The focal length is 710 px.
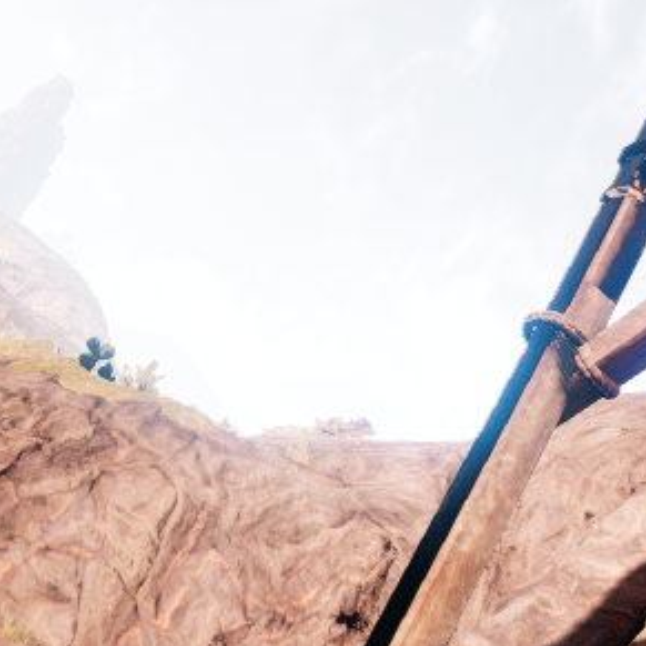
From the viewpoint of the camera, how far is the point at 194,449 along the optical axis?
5867mm

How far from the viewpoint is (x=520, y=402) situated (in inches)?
144

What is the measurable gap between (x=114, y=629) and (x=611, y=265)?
346 centimetres

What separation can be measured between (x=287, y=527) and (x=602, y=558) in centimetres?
223

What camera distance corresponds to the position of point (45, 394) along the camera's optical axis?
557 cm

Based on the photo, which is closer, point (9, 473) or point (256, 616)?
point (9, 473)

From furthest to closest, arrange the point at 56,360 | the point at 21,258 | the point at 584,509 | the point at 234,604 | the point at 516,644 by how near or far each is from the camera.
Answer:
the point at 21,258 → the point at 584,509 → the point at 56,360 → the point at 234,604 → the point at 516,644

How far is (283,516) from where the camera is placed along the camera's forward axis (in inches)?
229

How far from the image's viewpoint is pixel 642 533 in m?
4.89

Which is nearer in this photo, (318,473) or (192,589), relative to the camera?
(192,589)

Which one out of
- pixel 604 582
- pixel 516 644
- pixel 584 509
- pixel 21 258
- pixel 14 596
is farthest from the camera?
pixel 21 258

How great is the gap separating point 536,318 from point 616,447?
4073 millimetres

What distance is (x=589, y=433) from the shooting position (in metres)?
7.68

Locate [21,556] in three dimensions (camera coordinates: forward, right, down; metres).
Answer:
(4.15, -1.85, 1.42)

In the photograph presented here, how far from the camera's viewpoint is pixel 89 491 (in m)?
4.85

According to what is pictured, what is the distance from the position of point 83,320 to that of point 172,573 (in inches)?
2994

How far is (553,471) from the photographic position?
7212 mm

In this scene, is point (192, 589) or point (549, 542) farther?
point (549, 542)

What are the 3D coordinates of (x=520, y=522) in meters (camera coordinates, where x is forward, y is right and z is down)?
(6.57, 1.67, 1.74)

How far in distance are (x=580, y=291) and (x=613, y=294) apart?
0.20 meters

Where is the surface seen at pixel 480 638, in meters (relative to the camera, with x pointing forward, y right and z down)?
(4.35, 0.88, 1.82)

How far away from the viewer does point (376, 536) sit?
610cm

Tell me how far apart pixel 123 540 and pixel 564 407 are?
114 inches
